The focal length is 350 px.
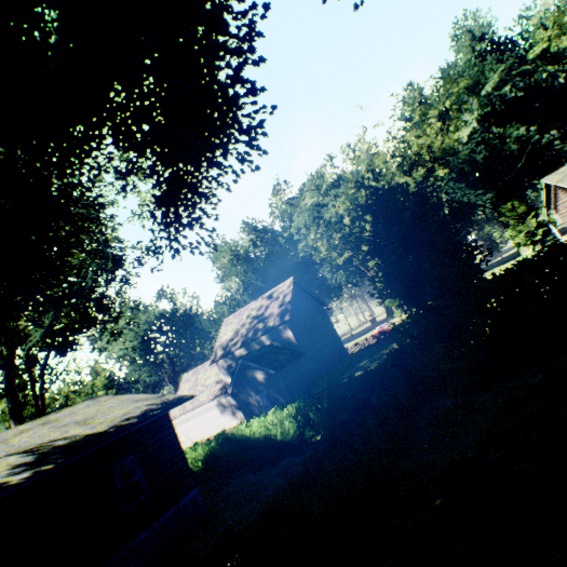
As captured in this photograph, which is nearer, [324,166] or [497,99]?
[324,166]

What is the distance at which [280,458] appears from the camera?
664 inches

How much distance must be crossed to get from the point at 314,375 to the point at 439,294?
74.3 feet

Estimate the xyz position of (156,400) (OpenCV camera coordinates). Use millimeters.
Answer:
(-5697, 5192, 15812)

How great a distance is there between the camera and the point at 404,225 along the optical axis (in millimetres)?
13150

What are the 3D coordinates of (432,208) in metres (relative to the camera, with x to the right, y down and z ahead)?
(5.79, -2.90, 13.25)

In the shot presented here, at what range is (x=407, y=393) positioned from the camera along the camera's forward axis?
13561 mm

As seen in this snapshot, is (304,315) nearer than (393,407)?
No

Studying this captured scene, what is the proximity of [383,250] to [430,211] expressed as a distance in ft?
7.48

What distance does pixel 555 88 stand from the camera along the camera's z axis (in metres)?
53.8

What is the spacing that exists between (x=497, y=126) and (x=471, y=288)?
55.2m

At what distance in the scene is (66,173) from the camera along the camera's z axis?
40.1 ft

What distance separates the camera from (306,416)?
17.7 m

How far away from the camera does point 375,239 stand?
1463cm

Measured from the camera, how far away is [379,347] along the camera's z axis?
131ft

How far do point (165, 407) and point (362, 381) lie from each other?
8493 mm

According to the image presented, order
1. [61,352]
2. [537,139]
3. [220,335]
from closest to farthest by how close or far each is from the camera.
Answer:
[61,352], [220,335], [537,139]

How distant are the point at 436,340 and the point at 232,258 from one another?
2441 inches

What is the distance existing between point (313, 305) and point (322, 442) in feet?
104

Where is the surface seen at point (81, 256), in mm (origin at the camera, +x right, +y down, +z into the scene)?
(-14919, -2016, 25528)

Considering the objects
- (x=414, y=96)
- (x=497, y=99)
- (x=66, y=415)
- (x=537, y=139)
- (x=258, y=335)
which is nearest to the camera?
(x=66, y=415)

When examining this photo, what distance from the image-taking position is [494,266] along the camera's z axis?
77.6 meters
